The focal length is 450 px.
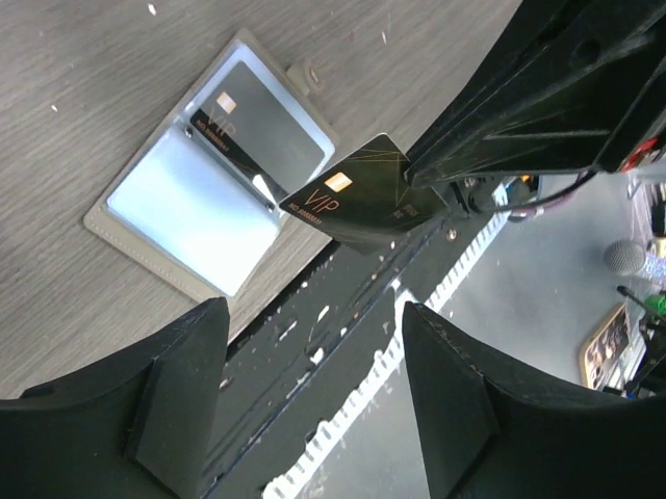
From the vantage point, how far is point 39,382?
0.766 feet

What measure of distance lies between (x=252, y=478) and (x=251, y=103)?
25.9cm

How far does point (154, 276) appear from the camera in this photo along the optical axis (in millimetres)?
267

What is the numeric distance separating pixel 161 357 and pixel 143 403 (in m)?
0.013

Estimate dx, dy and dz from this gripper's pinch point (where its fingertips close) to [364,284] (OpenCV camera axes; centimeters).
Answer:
(3.3, 1.0, 22.5)

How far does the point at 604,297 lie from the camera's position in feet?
2.193

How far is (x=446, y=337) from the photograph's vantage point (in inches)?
4.12

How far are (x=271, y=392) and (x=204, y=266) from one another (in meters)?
0.110

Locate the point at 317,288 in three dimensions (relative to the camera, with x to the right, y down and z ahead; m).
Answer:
(-0.012, 0.030, 0.344)

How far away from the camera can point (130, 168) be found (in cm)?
25.0

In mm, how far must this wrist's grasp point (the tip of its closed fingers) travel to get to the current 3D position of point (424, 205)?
92

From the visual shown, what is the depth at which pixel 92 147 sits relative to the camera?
0.788ft

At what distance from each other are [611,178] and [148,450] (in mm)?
734

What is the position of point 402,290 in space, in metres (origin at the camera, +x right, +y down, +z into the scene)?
(0.061, 0.036, 0.398)

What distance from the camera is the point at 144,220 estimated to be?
0.253 metres

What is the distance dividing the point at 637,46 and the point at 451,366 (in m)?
0.125

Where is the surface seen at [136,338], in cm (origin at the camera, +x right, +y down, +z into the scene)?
(-11.7, 5.3, 26.4)

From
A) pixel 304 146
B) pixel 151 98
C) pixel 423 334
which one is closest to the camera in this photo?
pixel 423 334

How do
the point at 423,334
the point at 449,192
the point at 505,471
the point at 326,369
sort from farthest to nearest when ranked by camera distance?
the point at 449,192 → the point at 326,369 → the point at 423,334 → the point at 505,471

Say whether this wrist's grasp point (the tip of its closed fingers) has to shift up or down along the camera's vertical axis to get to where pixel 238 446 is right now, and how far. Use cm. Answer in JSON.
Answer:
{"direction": "down", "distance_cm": 11.9}

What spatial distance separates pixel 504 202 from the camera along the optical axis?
19.24 inches

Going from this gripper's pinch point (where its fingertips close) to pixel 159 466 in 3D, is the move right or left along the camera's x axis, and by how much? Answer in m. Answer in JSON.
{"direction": "left", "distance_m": 0.026}

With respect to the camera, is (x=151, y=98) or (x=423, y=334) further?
(x=151, y=98)

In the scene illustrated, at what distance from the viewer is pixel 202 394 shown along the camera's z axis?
4.51 inches

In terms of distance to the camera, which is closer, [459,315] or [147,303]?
[147,303]

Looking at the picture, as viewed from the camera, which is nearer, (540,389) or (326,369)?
(540,389)

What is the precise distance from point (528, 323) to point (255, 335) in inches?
14.37
